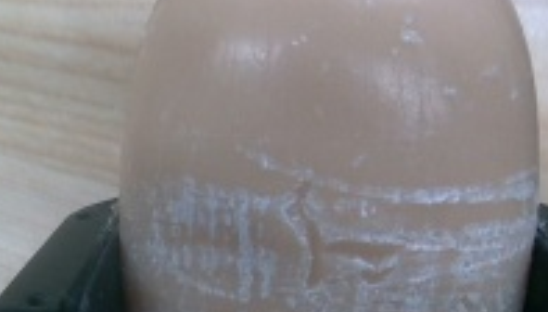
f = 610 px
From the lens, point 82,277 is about 7.2cm away.
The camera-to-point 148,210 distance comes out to 7.7cm.
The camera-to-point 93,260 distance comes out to 7.6cm.
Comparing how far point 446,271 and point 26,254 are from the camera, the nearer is point 446,271.
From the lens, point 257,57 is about 7.2cm away.
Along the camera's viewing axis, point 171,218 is 7.6cm out.
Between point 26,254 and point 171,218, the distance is 9.7cm.
